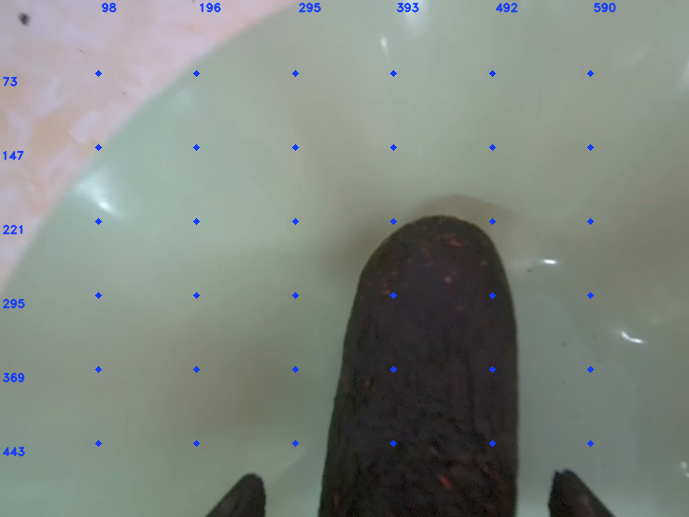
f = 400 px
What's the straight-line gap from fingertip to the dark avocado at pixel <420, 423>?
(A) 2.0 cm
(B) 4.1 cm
(A)
